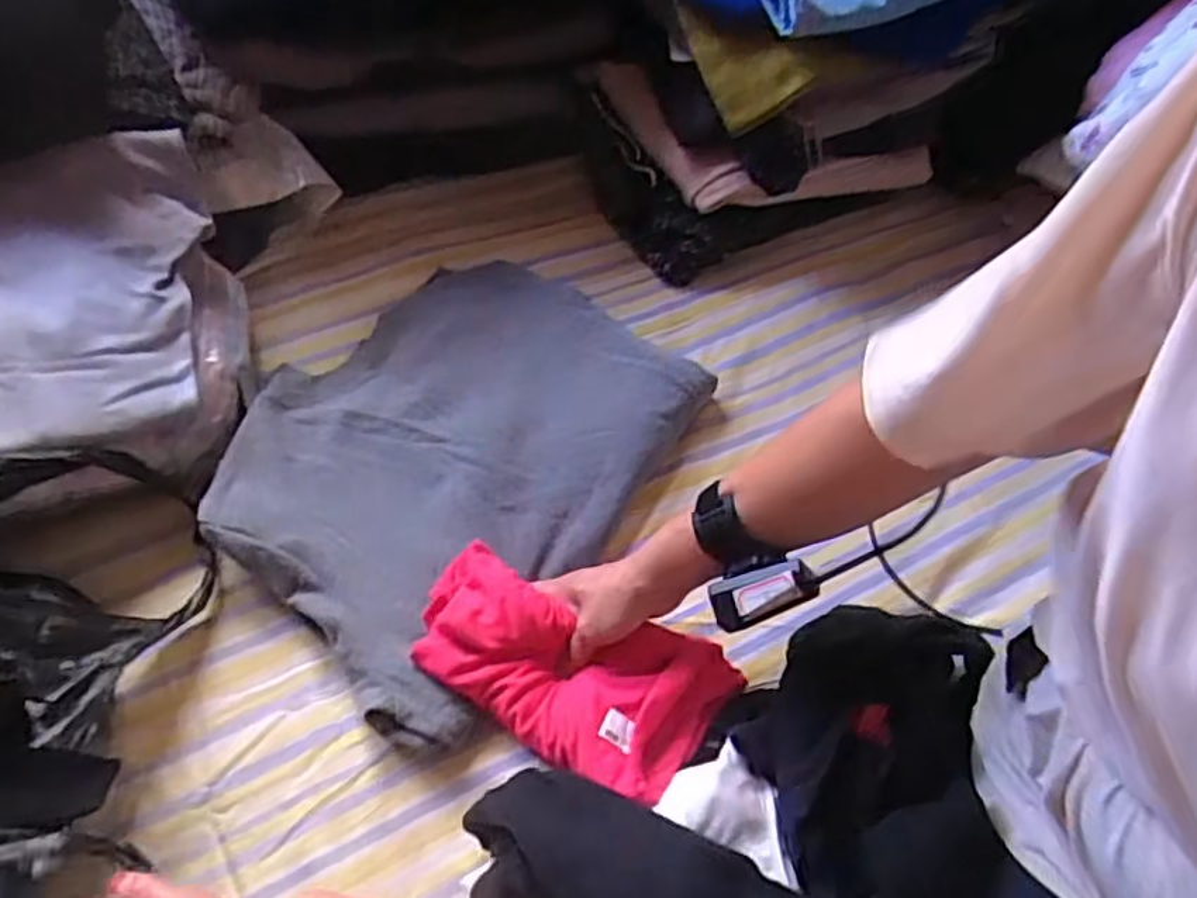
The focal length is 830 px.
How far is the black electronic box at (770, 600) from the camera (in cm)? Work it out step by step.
Opposite edges: (712, 610), (815, 576)
Actual span ≈ 7.4 cm
Span in the image = √((815 - 712)² + (610 - 576)²) = 108 px
Depth = focal length · actual span / span in the image = 830 · 7.4 / 108 = 56.9 cm
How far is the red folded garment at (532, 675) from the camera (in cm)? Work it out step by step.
Opposite edges: (423, 612), (705, 735)
Actual span ≈ 23.6 cm
Span in the image = √((705 - 423)² + (735 - 612)²) = 308 px
Depth = focal length · actual span / span in the image = 830 · 23.6 / 308 = 63.6 cm
